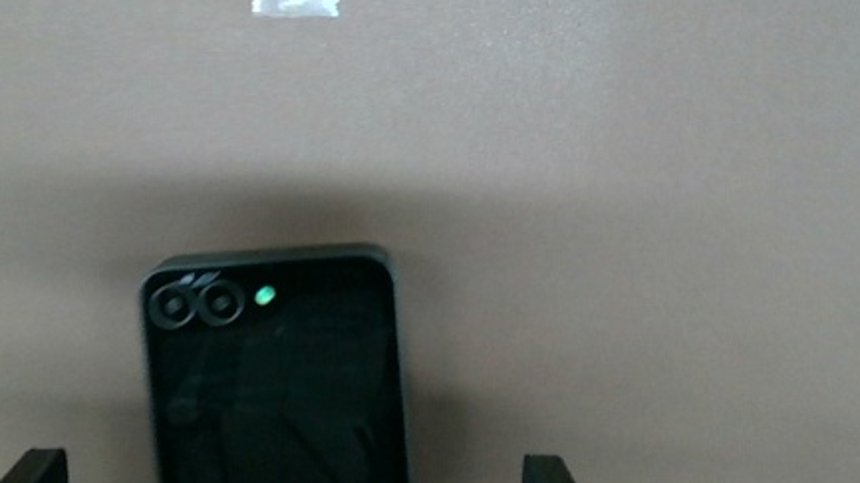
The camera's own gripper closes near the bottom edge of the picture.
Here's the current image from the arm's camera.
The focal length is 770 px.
What's the forward offset of the small squarish black phone at column 277, row 394 from the fingertips along the tool axis?
[A] 4.4 centimeters [B] 2.3 centimeters
Answer: A
Could you work out how far sideways the hand needs to shift to line up with the small squarish black phone at column 277, row 394?
Answer: 0.8 centimeters left.
